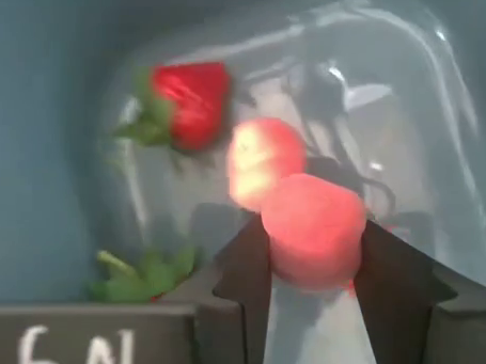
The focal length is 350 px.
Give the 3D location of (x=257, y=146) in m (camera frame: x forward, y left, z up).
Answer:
(0.123, -0.005, 0.013)

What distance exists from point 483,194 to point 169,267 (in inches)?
4.93

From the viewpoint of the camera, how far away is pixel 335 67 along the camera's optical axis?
0.14 metres

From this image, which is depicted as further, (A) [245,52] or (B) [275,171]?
(A) [245,52]

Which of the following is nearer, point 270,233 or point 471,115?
point 270,233

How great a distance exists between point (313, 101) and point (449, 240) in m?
0.08

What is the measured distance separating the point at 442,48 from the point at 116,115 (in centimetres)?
13.6

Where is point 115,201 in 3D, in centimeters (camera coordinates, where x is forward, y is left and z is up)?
(14.9, 5.3, -0.8)

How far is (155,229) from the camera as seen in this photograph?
151mm

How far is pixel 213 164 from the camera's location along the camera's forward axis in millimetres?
147

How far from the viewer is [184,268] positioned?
5.16 inches

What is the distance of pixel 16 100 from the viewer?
0.371 feet

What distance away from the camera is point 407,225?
0.445ft

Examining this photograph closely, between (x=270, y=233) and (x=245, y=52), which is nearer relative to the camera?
(x=270, y=233)

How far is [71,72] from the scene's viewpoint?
0.419ft

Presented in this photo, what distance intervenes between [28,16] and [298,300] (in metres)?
0.13

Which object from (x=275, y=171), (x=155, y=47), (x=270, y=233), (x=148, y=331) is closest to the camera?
(x=148, y=331)

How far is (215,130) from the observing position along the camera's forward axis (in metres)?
0.14

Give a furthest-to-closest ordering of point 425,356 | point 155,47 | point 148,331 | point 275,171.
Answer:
point 155,47 > point 275,171 > point 425,356 > point 148,331

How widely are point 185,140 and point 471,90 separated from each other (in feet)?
0.37

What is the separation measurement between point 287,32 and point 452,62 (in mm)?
67

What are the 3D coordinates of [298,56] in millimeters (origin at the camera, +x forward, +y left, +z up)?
(142, -23, 52)

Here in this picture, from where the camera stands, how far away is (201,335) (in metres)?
0.04
